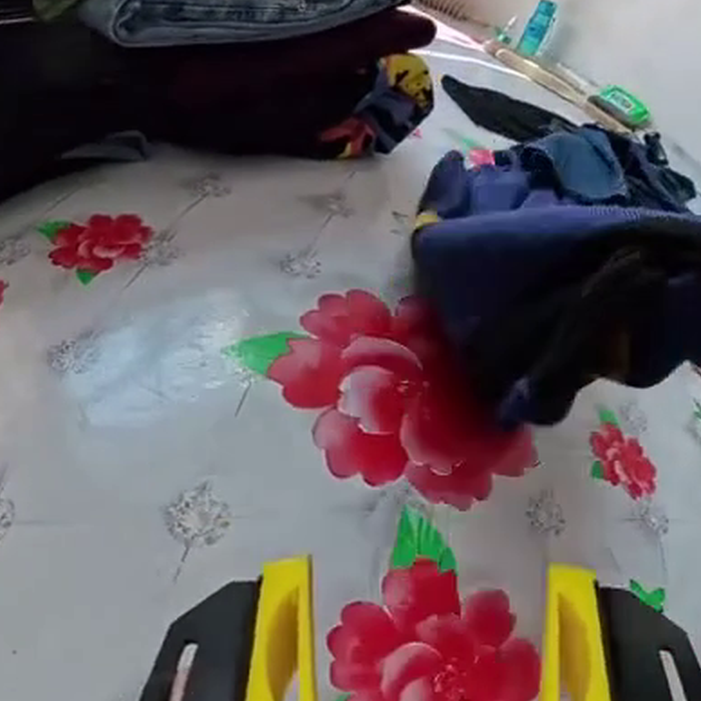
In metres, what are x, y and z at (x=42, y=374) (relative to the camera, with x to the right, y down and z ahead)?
(-0.208, 0.000, 0.326)

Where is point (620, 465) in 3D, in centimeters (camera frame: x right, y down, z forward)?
(24.6, 9.1, 41.6)

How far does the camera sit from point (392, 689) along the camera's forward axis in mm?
231

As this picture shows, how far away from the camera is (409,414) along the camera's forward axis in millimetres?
378

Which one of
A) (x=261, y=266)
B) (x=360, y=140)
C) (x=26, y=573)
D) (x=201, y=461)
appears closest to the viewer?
(x=26, y=573)

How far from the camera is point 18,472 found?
0.897 feet

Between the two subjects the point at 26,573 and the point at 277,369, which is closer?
the point at 26,573

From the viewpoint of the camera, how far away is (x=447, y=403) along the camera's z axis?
39.7 centimetres

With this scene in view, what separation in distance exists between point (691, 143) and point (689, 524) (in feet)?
6.305

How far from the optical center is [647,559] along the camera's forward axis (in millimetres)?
349

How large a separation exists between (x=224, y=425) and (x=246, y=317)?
0.347 feet

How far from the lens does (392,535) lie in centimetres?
30.2

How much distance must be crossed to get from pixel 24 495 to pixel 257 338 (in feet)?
0.641

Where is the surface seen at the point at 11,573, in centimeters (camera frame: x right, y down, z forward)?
(-19.0, 9.9, 23.1)

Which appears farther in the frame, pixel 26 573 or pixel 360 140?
pixel 360 140

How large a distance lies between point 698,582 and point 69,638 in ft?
1.603

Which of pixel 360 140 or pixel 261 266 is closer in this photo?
pixel 261 266

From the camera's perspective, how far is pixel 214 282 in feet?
1.403

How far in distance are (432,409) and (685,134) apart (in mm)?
2019

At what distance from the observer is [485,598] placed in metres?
0.285

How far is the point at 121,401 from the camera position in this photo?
1.068ft

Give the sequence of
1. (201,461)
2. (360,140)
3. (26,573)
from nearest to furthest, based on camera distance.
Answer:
(26,573) → (201,461) → (360,140)

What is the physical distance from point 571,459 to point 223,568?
29.5 cm
